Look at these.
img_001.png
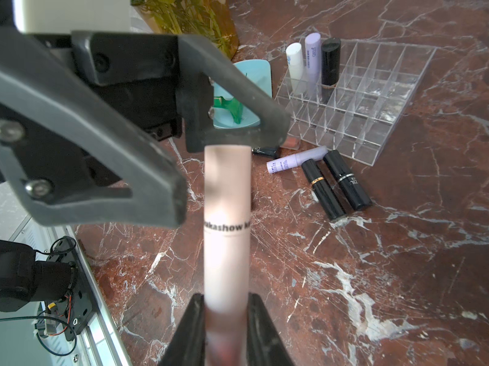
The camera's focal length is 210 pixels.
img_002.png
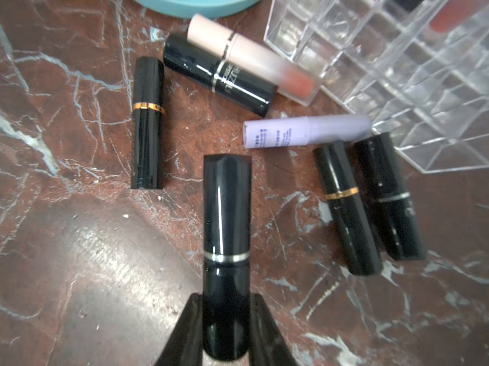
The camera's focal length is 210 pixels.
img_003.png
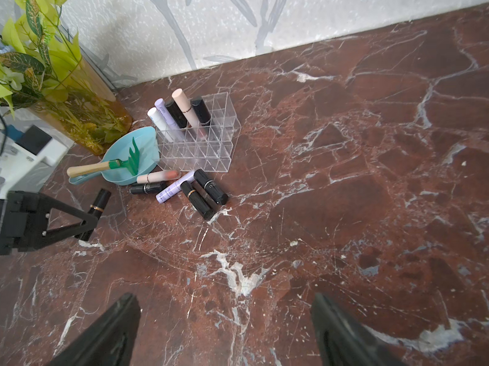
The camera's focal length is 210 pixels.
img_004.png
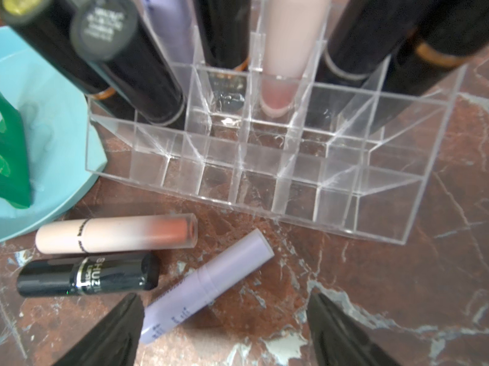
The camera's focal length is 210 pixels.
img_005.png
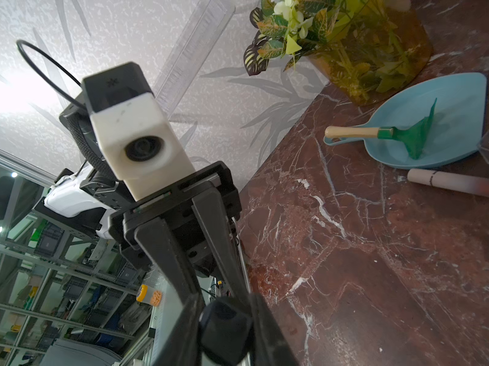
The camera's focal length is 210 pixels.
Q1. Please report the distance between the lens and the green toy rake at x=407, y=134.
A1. About 34.7 centimeters

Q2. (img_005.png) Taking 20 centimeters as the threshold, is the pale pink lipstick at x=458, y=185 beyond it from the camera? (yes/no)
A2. Yes

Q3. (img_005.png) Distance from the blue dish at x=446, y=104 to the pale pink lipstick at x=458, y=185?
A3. About 13.9 centimeters

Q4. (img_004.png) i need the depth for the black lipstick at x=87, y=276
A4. About 10.2 centimeters

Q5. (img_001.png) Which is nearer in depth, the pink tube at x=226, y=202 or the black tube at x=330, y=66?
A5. The pink tube

